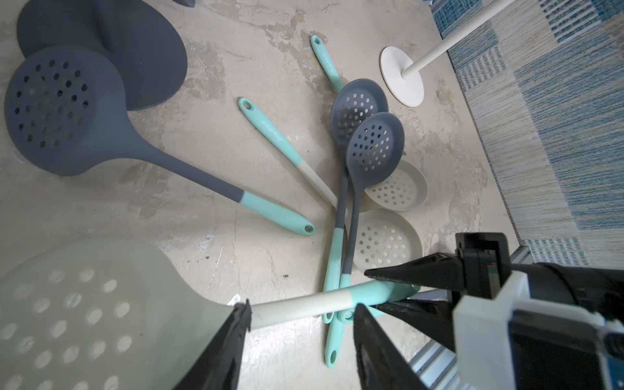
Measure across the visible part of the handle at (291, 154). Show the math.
Real span ≈ 18.6 cm
Edge pixels: (239, 98), (337, 203)
Apparent span = √((337 − 239)² + (203 − 98)²) = 144 px
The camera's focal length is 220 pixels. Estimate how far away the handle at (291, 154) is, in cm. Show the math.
Distance = focal length × real span / apparent span = 220 × 18.6 / 144 = 28.4 cm
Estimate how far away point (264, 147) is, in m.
0.290
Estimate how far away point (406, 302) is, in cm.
20.0
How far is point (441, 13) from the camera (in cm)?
69.3
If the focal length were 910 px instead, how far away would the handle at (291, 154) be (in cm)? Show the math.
Distance = focal length × real span / apparent span = 910 × 18.6 / 144 = 117.5 cm
